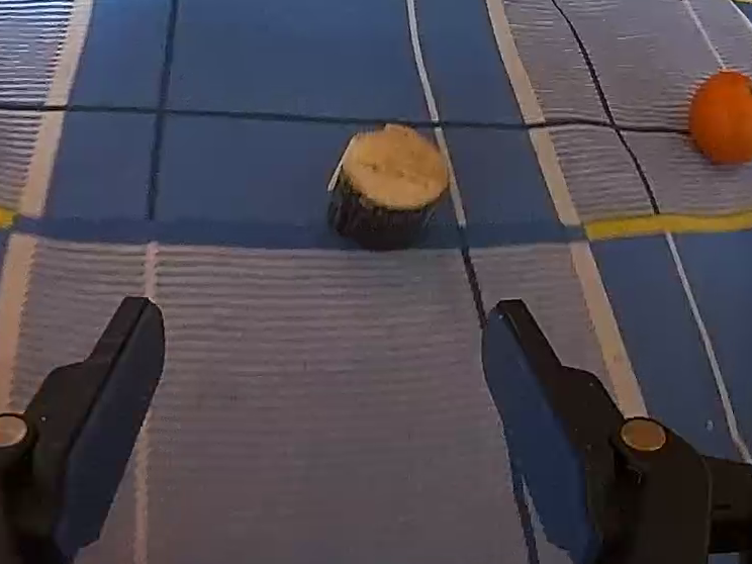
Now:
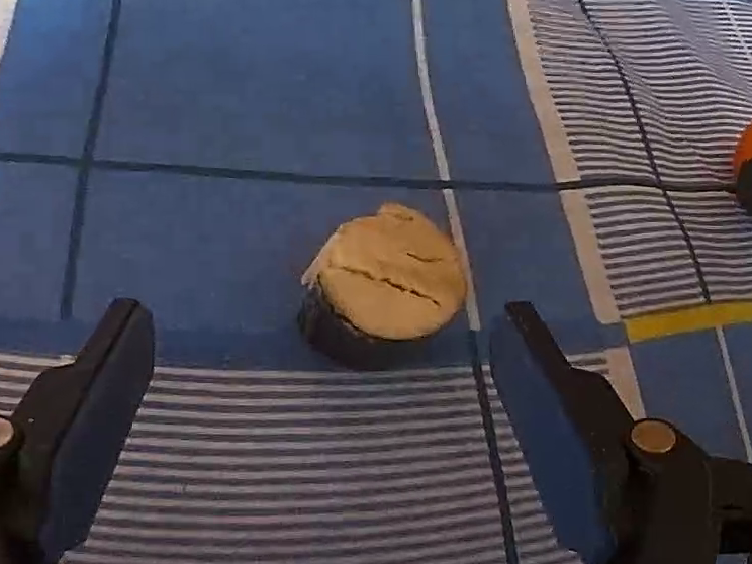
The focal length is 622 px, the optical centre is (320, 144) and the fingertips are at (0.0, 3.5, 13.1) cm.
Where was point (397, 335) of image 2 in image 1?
[399, 206]
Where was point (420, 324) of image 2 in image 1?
[416, 198]
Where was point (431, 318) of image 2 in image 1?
[423, 195]
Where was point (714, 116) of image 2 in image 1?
[666, 76]
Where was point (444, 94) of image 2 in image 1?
[433, 61]
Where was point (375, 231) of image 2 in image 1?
[381, 139]
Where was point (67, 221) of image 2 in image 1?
[148, 152]
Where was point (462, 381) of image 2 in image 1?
[453, 260]
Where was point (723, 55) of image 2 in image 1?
[676, 28]
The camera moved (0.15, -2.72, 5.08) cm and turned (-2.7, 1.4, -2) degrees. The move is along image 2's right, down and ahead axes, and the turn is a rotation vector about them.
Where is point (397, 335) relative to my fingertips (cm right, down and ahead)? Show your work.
Match in image 1: (399, 206)
Lens distortion: small
With the camera's turn undone = (399, 206) rotated by (2.7, -1.4, 2) degrees = (382, 179)
Shift in y = 179 - 335 = -156 px
Pixels from centre = 179 - 144 = 35 px
Depth = (focal length * move down - pixels from centre * move ahead) / shift = (622 * (-2.72) - 35 * 5.08) / (-156) = (-1691.84 - 177.8) / (-156) = -1869.64 / (-156) = 12.0 cm
Right of the camera = (x - centre x) * depth / focal length = (397 - 320) * 12.0 / 622 = 1.5 cm
Down from the camera = (y - centre y) * depth / focal length = (335 - 144) * 12.0 / 622 = 3.7 cm
Offset = (right, down, depth) - fingertips = (1.5, 3.7, 12.0) - (0.0, 3.5, 13.1) = (1.5, 0.2, -1.1) cm
Between the fingers? yes
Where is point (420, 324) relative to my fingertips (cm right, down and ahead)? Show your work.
Match in image 1: (416, 198)
Lens distortion: small
With the camera's turn undone = (416, 198) rotated by (2.7, -1.4, 2) degrees = (399, 171)
Shift in y = 171 - 324 = -153 px
Pixels from centre = 171 - 144 = 27 px
Depth = (focal length * move down - pixels from centre * move ahead) / shift = (622 * (-2.72) - 27 * 5.08) / (-153) = (-1691.84 - 137.16) / (-153) = -1829 / (-153) = 12.0 cm
Right of the camera = (x - centre x) * depth / focal length = (420 - 320) * 12.0 / 622 = 1.9 cm
Down from the camera = (y - centre y) * depth / focal length = (324 - 144) * 12.0 / 622 = 3.5 cm
Offset = (right, down, depth) - fingertips = (1.9, 3.5, 12.0) - (0.0, 3.5, 13.1) = (1.9, 0.0, -1.1) cm
Between the fingers? maybe
